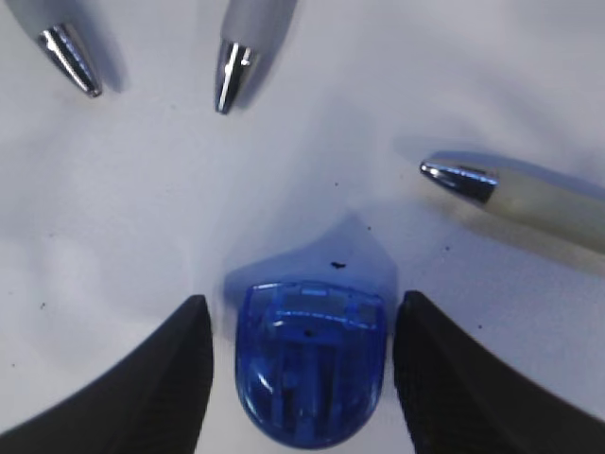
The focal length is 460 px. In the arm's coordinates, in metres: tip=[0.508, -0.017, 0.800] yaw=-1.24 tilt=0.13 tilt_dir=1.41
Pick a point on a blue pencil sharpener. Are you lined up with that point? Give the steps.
Blue pencil sharpener: at (312, 363)
Spot straight below the gripper: (299, 306)
Error right in the picture ≈ 0.004 m
Error up in the picture ≈ -0.009 m
Picture right, in the arm's axes = (cos(yaw), sin(yaw)) = (cos(-1.24), sin(-1.24)) = (0.325, -0.946)
Picture up, in the arm's axes = (-sin(yaw), cos(yaw)) = (0.946, 0.325)
Move = error right × picture right + error up × picture up = 0.004 × (0.325, -0.946) + (-0.009) × (0.946, 0.325) = (-0.007, -0.007) m
Target = tip + move = (0.508, -0.017) + (-0.007, -0.007) = (0.501, -0.024) m
Length of the move = √((-0.007)² + (-0.007)²) = 0.010 m
Lined up (within 0.02 m)? 0.010 < 0.02, so yes
